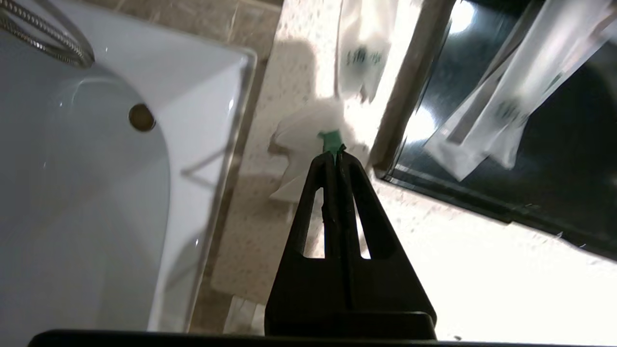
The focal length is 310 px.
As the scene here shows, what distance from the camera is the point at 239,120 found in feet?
1.588

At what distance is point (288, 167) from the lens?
25.0 cm

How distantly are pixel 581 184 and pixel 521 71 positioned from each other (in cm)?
10.1

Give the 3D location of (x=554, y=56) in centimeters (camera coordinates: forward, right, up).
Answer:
(18.9, 15.1, 7.3)

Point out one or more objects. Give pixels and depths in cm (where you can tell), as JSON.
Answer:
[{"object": "white fixture", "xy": [96, 193]}, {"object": "small sachet", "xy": [308, 140], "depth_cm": 24.1}]

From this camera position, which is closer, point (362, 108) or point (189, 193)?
point (362, 108)

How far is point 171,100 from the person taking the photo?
48.4cm

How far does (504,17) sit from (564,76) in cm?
5.6

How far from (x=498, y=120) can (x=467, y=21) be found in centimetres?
7.0

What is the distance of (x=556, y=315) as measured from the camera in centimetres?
25.1

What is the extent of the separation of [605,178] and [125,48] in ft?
1.932

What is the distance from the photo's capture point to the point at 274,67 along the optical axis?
23.8cm

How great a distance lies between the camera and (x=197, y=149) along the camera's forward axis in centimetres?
49.2

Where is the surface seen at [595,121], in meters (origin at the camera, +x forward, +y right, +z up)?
(0.213, 0.199, 0.038)

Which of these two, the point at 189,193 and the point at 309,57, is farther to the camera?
the point at 189,193

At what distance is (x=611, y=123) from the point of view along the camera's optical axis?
0.698 feet

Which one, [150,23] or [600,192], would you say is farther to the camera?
[150,23]

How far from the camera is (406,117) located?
0.744 feet
